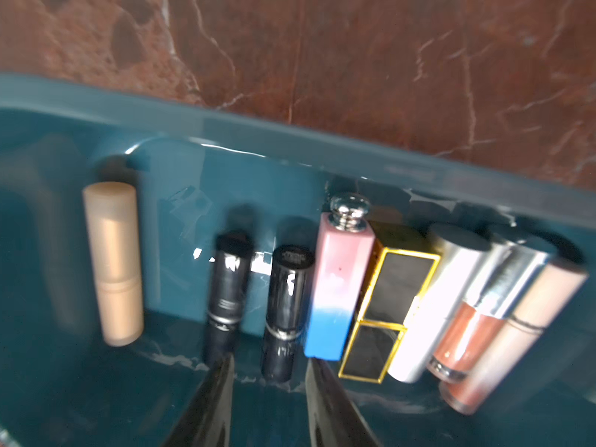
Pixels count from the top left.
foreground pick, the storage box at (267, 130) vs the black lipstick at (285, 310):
The storage box
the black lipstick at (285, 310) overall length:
78 mm
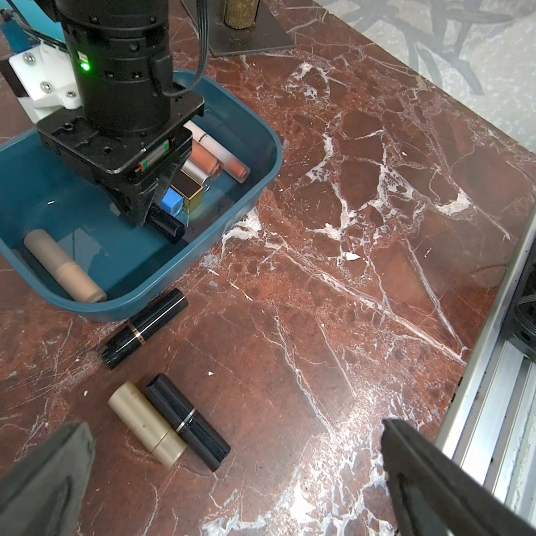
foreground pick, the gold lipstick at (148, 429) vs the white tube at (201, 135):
The gold lipstick
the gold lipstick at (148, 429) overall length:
64 mm
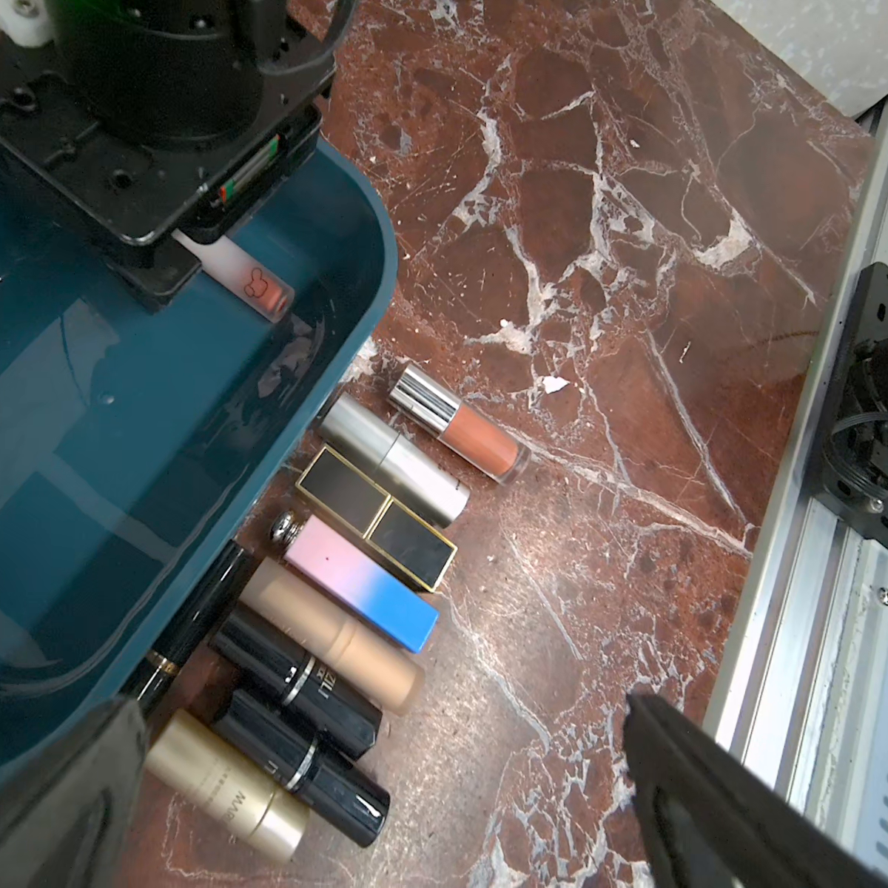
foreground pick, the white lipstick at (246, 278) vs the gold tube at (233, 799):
The gold tube
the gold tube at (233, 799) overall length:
64 mm
